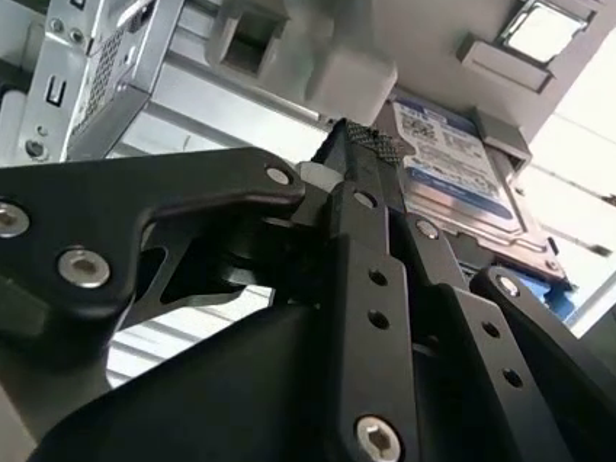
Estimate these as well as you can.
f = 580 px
**What's the 3D distance point (x=53, y=115) to point (x=61, y=209)?
A) 8 in
B) 4 in
C) 3 in
D) 6 in**
D)

**depth from camera for point (x=191, y=388)
A) 3 in
B) 1 in**
A)

**Compared with point (x=53, y=115), is point (x=275, y=215) closer to the camera?
A) No
B) Yes**
B)

